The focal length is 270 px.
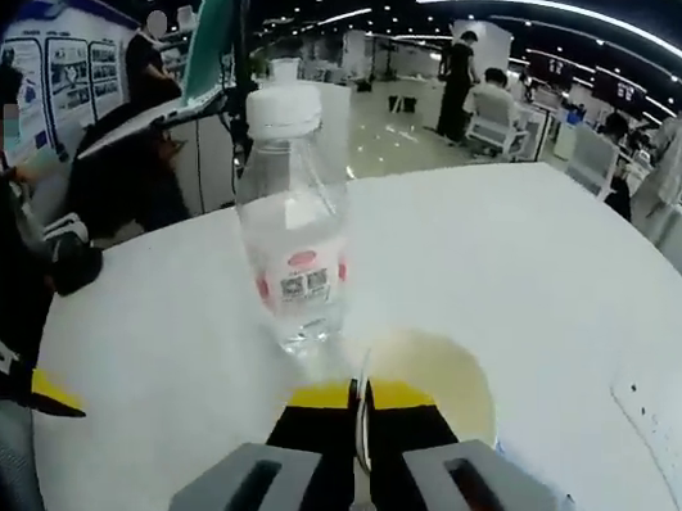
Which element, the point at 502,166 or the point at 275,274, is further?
the point at 502,166

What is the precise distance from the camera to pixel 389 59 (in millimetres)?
4133

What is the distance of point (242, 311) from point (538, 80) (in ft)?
11.93

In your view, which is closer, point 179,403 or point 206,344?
point 179,403

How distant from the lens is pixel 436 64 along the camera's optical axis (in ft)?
11.92

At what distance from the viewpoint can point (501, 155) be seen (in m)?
2.22

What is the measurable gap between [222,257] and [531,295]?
33.9 cm

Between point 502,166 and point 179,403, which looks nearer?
point 179,403

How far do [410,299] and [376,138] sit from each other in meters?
3.09

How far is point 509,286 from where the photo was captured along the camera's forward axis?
0.819 ft

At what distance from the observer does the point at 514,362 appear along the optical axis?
7.18 inches

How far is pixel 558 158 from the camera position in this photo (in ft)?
8.84

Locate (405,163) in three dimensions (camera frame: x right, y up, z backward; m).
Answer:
(0.583, 0.854, -2.363)

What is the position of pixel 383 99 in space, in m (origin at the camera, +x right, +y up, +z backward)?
(0.735, 2.894, -4.387)

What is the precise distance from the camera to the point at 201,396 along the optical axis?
162 mm

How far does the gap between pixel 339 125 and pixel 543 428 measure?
1.81m

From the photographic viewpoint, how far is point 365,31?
3839mm
